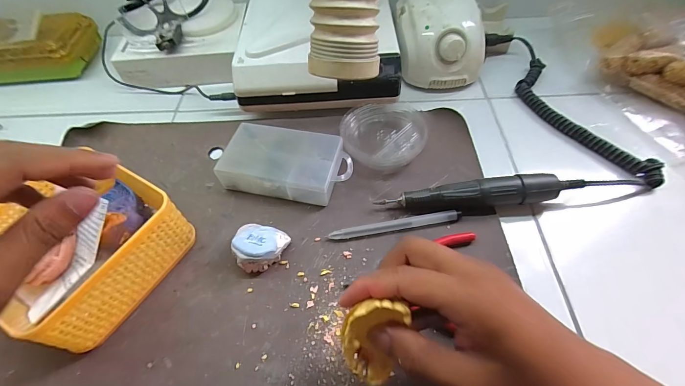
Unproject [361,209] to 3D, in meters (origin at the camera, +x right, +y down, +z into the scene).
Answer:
(0.019, 0.016, 0.331)

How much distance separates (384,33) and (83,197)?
34.7 cm

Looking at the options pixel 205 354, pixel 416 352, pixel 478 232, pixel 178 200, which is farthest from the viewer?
pixel 178 200

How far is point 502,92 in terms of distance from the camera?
429 millimetres

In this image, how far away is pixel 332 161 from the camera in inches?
13.02

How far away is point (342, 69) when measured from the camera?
0.902ft

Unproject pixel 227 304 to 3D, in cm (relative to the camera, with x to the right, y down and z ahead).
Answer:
(-9.9, 9.6, 28.5)

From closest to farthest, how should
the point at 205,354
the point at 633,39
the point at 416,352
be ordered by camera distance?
the point at 416,352
the point at 205,354
the point at 633,39

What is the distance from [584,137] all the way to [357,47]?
27.7cm

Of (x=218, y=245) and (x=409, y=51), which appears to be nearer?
(x=218, y=245)

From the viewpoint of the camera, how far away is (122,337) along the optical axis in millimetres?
274

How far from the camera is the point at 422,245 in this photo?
0.694 feet

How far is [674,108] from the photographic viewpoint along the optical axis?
0.387 meters

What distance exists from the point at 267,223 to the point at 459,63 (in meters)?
0.295

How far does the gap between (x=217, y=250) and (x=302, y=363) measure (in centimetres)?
13.1

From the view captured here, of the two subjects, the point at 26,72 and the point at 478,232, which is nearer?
the point at 478,232

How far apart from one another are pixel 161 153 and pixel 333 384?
0.311 meters

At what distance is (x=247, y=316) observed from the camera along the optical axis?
0.913 ft

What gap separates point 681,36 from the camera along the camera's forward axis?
376 millimetres

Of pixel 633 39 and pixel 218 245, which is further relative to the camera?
pixel 633 39

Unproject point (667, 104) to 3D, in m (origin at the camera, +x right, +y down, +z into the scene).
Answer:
(0.380, -0.103, 0.389)

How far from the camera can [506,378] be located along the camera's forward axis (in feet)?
0.529

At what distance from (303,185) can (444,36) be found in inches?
9.68
